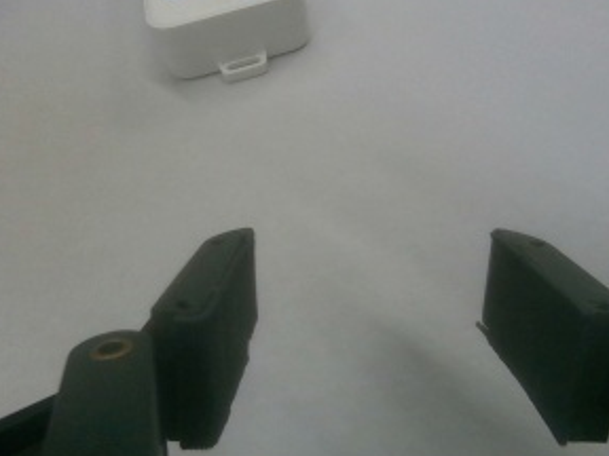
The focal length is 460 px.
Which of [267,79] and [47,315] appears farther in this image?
[267,79]

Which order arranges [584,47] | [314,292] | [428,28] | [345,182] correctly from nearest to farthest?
1. [314,292]
2. [345,182]
3. [584,47]
4. [428,28]

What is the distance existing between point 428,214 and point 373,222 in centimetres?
1.9

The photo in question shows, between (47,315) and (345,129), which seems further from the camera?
(345,129)

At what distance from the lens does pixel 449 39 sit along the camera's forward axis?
209mm

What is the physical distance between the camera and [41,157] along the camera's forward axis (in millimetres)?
205

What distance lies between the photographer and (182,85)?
21.8 cm

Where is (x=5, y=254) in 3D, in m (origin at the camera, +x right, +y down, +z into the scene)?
(-0.111, 0.010, 0.177)

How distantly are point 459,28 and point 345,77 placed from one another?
0.061 meters

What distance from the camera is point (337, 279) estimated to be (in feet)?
0.494

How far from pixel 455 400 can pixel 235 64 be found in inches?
6.62

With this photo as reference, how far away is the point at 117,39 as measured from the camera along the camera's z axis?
247mm

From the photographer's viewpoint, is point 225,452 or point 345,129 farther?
point 345,129

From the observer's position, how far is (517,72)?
7.50 inches

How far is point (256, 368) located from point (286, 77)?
13.2 cm

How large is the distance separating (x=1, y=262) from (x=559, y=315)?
18.5 centimetres

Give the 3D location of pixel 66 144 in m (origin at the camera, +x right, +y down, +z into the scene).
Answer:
(-0.103, -0.037, 0.207)

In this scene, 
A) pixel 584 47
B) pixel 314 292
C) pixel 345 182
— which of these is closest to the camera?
pixel 314 292

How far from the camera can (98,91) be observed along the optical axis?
8.83 inches

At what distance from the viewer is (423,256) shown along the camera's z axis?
0.493ft

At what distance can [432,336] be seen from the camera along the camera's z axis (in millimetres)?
135

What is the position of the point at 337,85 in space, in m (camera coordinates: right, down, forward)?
(0.015, -0.063, 0.202)

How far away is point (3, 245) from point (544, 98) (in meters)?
0.219
